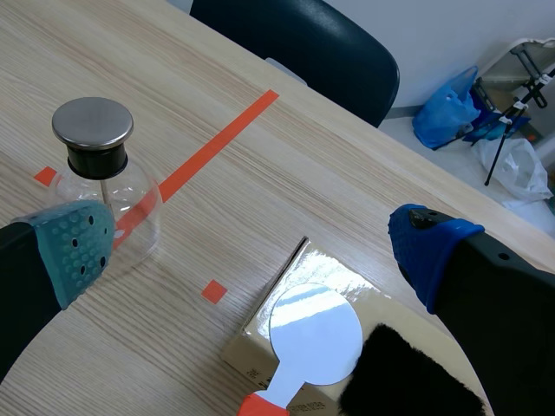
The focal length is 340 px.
depth to the white paddle at (314, 333) (centimeters): 23.8
camera depth of point (137, 176) (centimeters): 27.7
point (345, 340) distance from viewpoint (centimeters): 24.1
nearest pick (point (202, 325), point (455, 44)): point (202, 325)
Distance (point (202, 325), the white paddle at (314, 333)) (centimeters): 13.0
less depth (point (230, 123) vs point (176, 242)): point (176, 242)
lens-to-point (179, 51) distance (centimeters): 53.8
